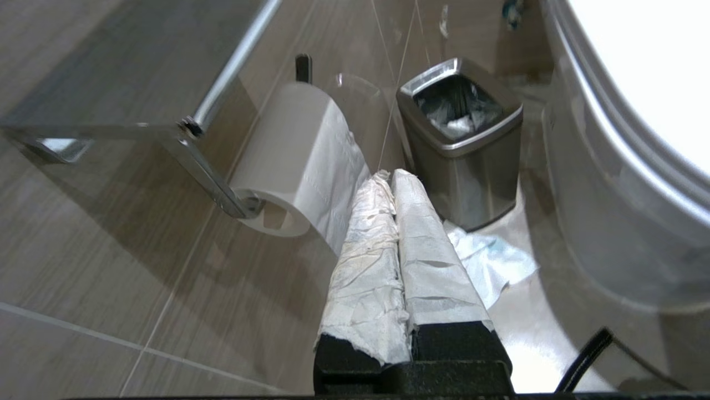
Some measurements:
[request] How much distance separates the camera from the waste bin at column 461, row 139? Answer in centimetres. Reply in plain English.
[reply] The distance between the lens and the waste bin at column 461, row 139 is 64.1cm.
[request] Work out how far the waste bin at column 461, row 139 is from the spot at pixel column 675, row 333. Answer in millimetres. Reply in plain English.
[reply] The spot at pixel column 675, row 333 lies at a distance from the waste bin at column 461, row 139 of about 511mm.
